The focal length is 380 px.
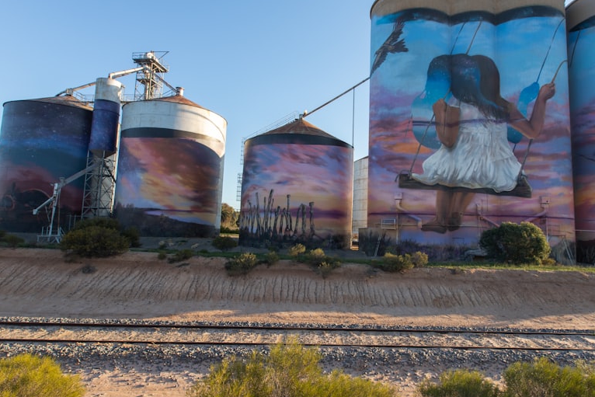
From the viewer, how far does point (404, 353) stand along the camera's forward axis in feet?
34.0

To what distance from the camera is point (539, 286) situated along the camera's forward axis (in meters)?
19.4

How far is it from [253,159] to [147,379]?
2805 centimetres

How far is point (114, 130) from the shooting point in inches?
1623

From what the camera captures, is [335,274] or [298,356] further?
[335,274]

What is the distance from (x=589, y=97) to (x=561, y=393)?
36.7 metres

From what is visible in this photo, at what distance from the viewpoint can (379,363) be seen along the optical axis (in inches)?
389

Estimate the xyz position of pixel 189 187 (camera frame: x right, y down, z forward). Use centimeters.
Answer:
(-1062, -109, 3800)

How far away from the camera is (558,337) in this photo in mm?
12446

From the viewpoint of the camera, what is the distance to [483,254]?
27.0 metres

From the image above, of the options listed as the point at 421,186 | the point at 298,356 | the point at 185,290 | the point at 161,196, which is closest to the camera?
the point at 298,356

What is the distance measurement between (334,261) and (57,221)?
30952 mm

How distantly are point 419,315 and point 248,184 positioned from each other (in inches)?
893

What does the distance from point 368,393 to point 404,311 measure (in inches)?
514

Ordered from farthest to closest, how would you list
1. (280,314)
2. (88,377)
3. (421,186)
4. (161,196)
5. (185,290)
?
(161,196)
(421,186)
(185,290)
(280,314)
(88,377)

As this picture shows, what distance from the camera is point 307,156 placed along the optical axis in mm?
34669

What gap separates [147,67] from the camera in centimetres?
4789

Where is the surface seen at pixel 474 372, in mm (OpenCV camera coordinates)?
(2796, 2736, 5766)

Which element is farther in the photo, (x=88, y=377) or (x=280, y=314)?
(x=280, y=314)

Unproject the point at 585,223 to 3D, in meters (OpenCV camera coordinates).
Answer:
(24.71, 2.14, 30.52)

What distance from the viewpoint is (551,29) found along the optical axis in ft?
103

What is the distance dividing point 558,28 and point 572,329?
98.0 ft

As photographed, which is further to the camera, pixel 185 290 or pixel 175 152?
pixel 175 152
